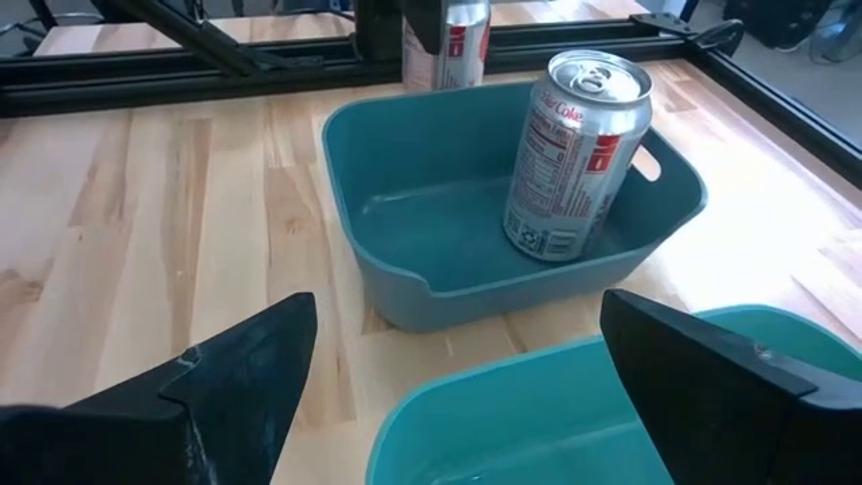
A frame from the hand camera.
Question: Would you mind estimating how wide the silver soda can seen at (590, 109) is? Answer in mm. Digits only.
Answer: 64

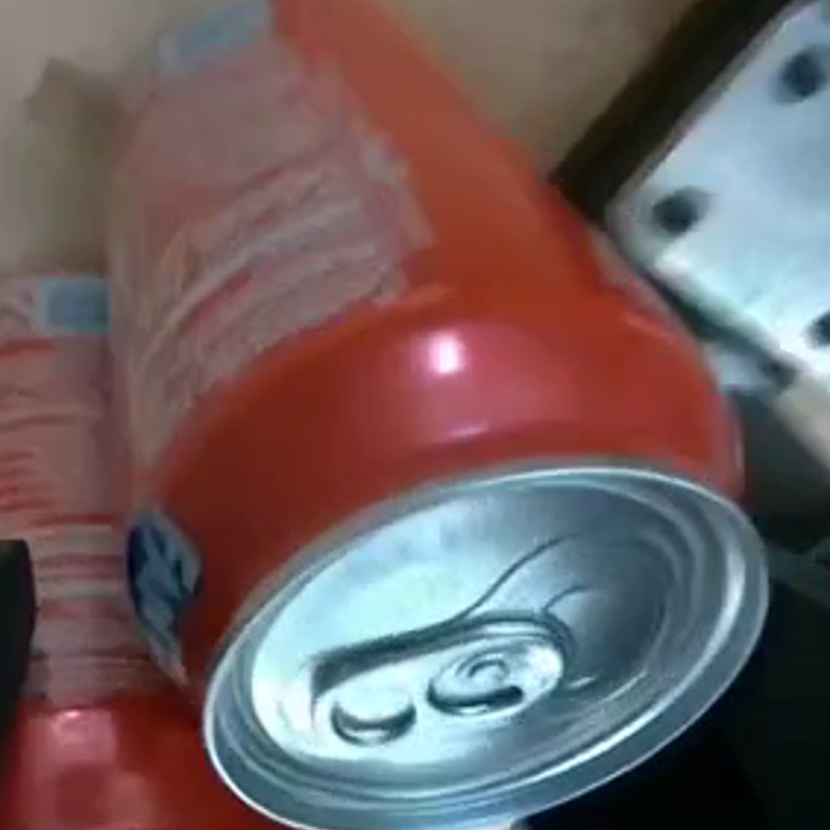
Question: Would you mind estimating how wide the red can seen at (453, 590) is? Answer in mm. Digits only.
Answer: 57

